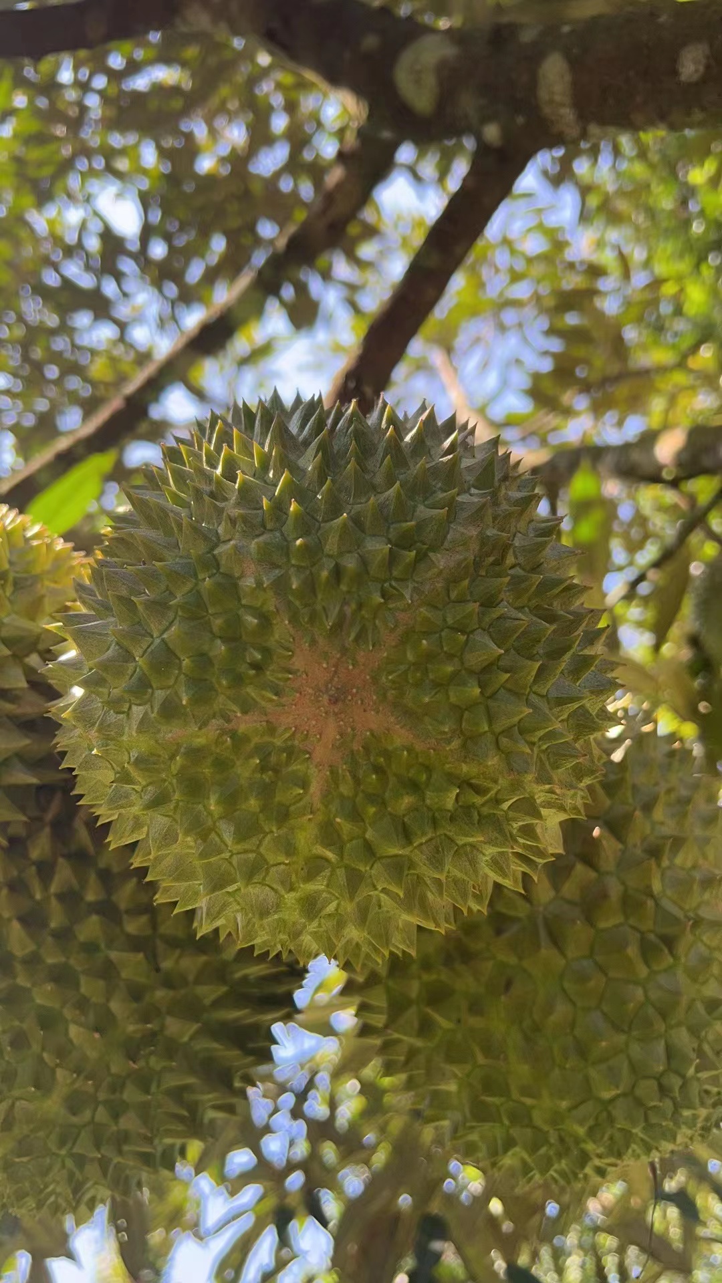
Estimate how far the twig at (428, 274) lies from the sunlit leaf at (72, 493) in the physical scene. ~24.2 centimetres
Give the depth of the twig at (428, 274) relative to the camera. About 76.8 centimetres.
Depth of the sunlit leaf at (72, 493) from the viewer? Roughly 83.2 centimetres.
